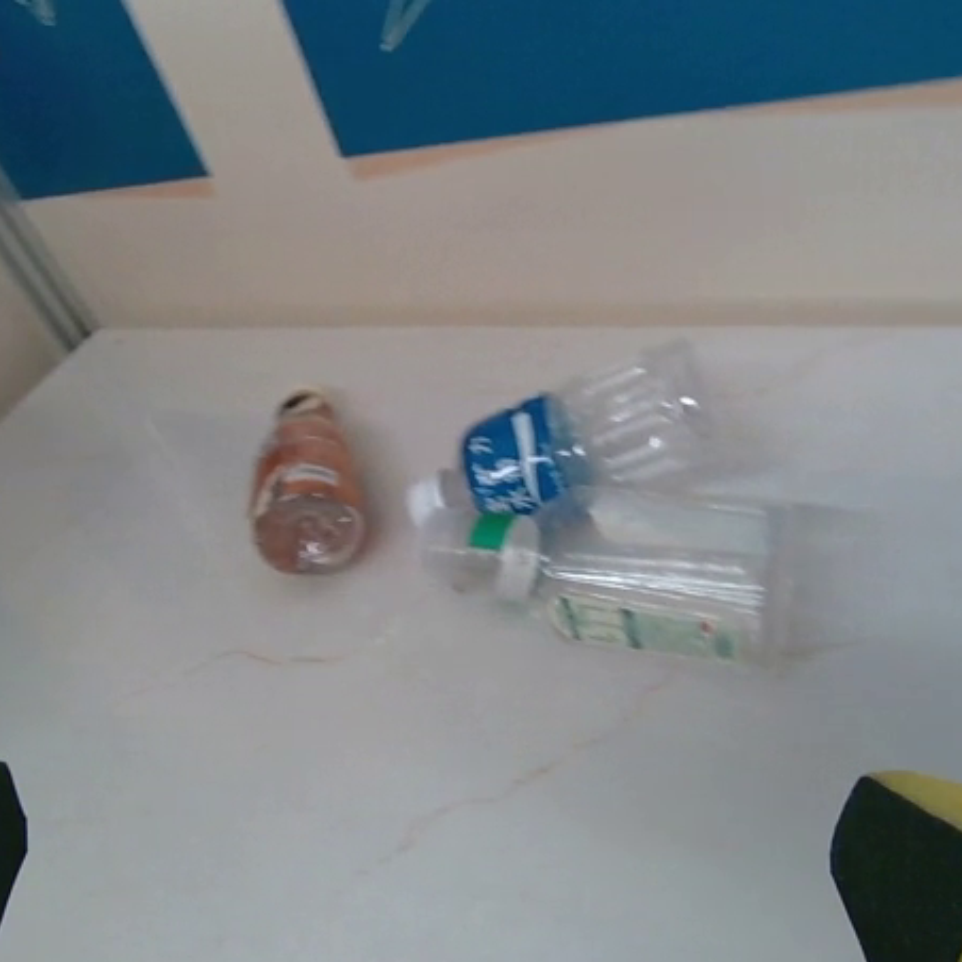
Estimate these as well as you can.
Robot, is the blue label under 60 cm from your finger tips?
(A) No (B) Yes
(B) Yes
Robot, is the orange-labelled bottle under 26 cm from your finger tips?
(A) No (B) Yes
(A) No
